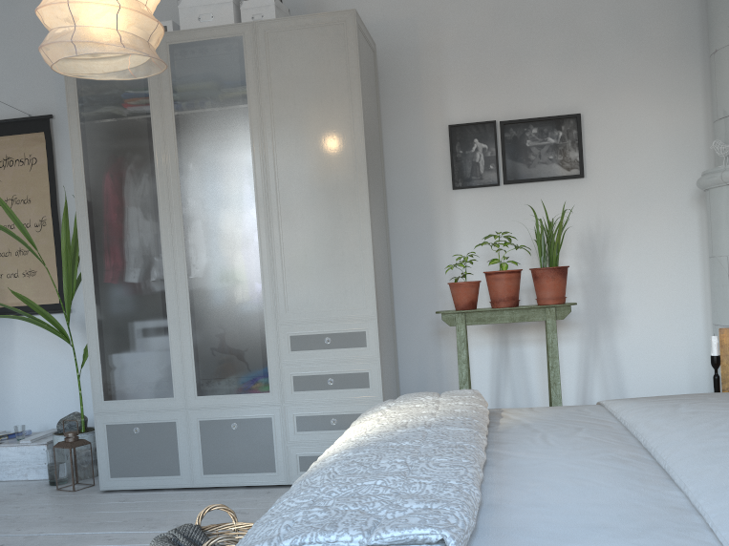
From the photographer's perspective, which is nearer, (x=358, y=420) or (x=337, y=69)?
(x=358, y=420)

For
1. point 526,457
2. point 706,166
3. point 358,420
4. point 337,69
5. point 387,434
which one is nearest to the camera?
point 526,457

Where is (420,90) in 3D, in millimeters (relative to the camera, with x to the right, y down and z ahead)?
(302, -976, 4591)

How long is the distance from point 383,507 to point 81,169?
324cm

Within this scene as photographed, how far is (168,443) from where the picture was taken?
4052 mm

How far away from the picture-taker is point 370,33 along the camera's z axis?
4634mm

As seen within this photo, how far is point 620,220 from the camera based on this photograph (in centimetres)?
443

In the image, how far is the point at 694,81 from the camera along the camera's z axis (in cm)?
437

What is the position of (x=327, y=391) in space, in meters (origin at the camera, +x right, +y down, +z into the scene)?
(-0.17, 0.55, 3.92)

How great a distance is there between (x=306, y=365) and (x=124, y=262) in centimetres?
339

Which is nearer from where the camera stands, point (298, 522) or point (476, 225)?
point (298, 522)

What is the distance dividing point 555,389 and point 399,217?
130 cm

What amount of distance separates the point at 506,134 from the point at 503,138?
1.4 inches

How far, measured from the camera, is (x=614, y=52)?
14.5 ft

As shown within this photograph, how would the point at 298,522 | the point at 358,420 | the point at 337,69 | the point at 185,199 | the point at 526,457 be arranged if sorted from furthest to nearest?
the point at 185,199
the point at 337,69
the point at 358,420
the point at 526,457
the point at 298,522

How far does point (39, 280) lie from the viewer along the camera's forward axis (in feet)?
16.2

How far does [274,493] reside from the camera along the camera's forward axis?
3.86 metres

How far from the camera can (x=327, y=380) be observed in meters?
3.93

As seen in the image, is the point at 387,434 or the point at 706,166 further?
the point at 706,166

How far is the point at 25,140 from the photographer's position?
493cm

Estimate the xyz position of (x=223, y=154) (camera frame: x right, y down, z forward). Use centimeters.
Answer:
(-116, -97, 701)

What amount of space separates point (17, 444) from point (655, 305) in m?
3.47

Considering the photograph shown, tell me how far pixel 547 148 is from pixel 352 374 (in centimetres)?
161
